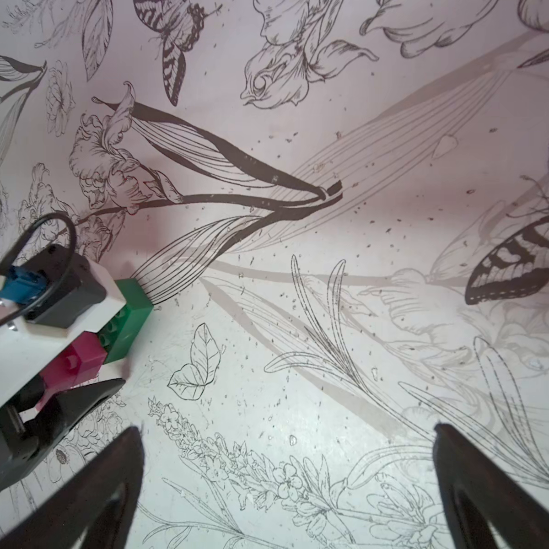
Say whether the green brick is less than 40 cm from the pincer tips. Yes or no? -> yes
